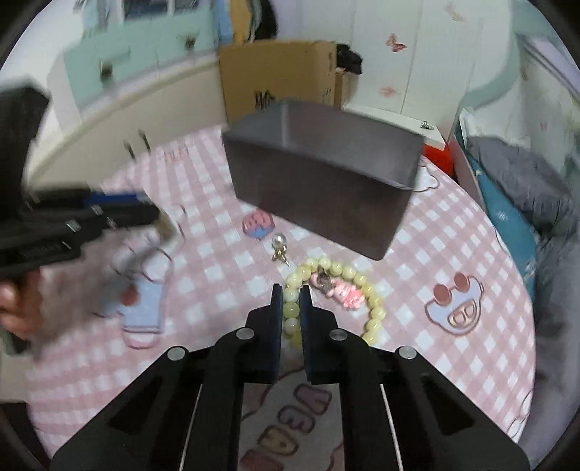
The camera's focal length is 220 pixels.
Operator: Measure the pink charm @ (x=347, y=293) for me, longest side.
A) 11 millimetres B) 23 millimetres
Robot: B
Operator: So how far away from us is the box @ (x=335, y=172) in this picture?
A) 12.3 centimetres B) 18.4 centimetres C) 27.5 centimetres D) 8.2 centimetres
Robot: A
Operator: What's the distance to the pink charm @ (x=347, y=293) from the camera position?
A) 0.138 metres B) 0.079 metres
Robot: A
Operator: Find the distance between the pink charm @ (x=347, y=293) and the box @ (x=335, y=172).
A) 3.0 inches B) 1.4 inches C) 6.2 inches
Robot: A
